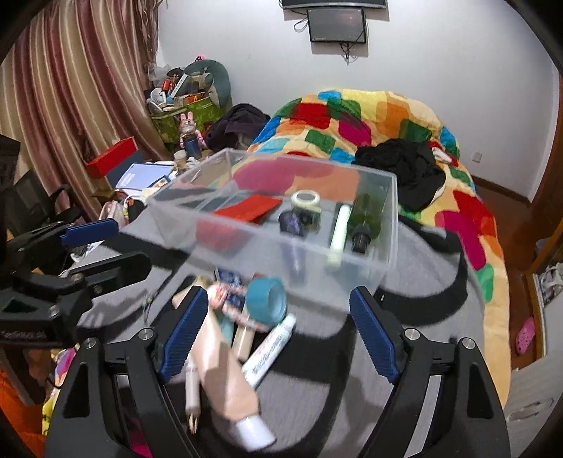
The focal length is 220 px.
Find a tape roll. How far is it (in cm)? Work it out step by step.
Location: (305, 197)
Edges: (291, 198), (320, 198)
Span in pixels = 320 − 291 = 29 px
True span ≈ 3.8 cm
Depth = focal length × true span / span in pixels = 220 × 3.8 / 29 = 28.8 cm
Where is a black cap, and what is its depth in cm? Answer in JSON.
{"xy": [360, 240], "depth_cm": 21.5}
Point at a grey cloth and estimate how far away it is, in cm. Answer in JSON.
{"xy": [294, 401], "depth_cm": 12.6}
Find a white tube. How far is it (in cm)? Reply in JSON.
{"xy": [255, 369], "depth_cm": 13.8}
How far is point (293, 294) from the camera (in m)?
0.203
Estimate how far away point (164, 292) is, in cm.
20.9
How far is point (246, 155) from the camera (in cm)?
31.0
